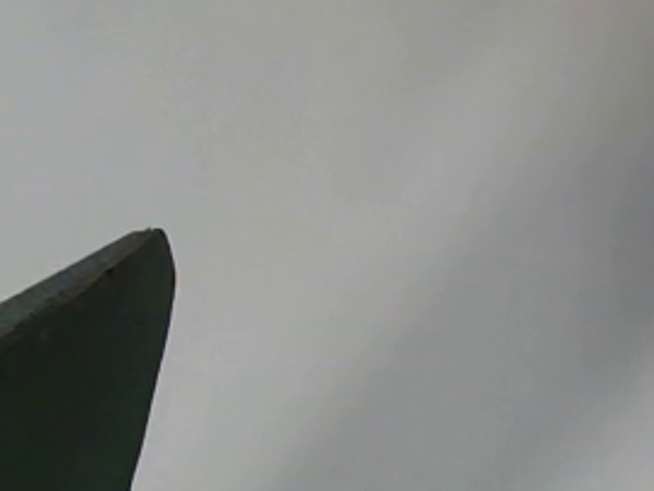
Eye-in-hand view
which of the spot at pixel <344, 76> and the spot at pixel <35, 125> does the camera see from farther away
The spot at pixel <35, 125>.
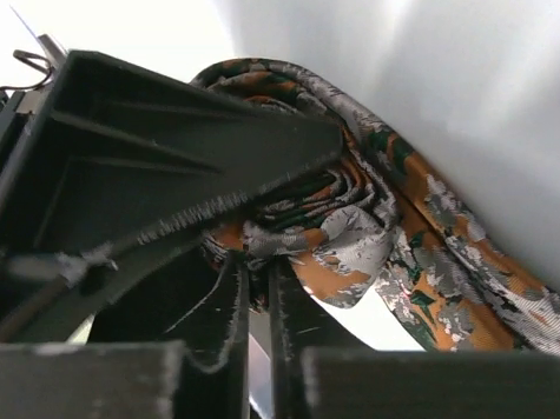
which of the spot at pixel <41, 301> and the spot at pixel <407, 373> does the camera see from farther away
The spot at pixel <41, 301>.
